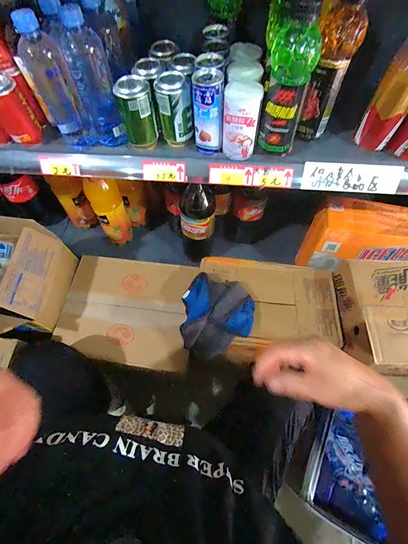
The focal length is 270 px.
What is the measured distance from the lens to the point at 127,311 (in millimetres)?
726

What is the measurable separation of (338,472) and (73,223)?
3.494ft

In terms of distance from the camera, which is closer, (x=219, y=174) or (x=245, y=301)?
(x=219, y=174)

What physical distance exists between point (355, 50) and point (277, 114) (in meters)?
0.144

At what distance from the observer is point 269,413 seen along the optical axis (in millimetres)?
518

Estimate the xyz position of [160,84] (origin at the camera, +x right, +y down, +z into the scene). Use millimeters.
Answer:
(-78, -331, 469)

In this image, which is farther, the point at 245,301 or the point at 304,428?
the point at 245,301

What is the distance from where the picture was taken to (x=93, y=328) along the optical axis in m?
0.709

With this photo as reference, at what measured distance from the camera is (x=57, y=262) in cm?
70.6

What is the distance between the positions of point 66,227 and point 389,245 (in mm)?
1050

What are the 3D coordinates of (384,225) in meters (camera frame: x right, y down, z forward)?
(0.454, -0.118, 0.671)

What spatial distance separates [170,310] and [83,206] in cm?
49.5

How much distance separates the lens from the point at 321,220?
0.704m

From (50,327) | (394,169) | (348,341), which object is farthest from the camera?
(50,327)

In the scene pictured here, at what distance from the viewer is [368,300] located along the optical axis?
570 millimetres

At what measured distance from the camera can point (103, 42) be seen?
45.0 centimetres

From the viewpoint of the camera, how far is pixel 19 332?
63.2 centimetres

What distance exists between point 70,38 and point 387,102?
53.0cm

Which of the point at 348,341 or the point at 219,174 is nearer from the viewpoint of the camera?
the point at 219,174

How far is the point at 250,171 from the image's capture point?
0.529 metres

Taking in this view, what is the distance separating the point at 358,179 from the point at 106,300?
0.660 meters

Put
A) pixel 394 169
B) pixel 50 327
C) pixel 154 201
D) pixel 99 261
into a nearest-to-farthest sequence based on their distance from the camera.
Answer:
pixel 394 169, pixel 50 327, pixel 99 261, pixel 154 201

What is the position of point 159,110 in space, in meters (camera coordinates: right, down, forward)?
(-0.083, -0.302, 0.496)
